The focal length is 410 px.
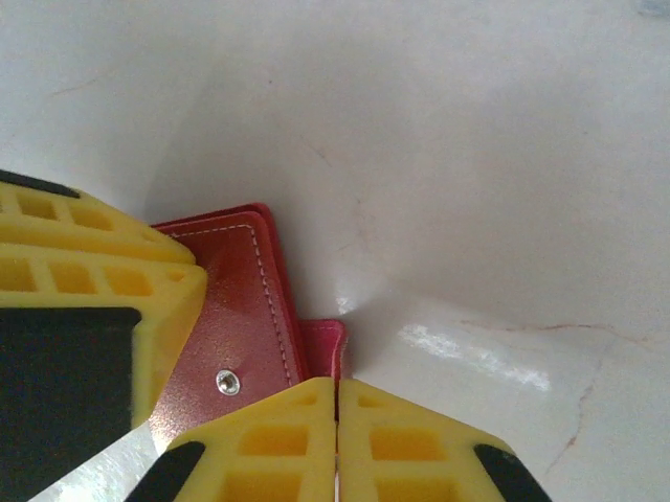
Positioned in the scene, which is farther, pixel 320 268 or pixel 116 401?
pixel 320 268

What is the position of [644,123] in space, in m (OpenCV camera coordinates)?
(0.067, -0.028, 0.088)

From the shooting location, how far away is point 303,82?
0.116 meters

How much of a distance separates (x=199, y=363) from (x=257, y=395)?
0.073 feet

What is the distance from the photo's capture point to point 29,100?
6.39 inches

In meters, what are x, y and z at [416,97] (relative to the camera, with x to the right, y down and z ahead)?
(0.021, -0.039, 0.105)

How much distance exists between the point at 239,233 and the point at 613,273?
0.096m

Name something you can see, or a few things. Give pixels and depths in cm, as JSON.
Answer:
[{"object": "stud", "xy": [225, 382], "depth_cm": 13.1}]

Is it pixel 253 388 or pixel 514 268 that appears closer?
pixel 514 268

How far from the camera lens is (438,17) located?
9.9cm

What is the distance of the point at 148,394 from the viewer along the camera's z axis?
9.3 centimetres

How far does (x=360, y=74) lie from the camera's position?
0.359 ft

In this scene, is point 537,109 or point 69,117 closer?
point 537,109

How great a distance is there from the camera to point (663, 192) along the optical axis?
0.090m

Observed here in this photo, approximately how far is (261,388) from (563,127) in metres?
0.108

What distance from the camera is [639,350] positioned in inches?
3.93

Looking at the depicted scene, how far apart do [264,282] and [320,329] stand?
27 mm

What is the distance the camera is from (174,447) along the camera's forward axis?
0.063 meters
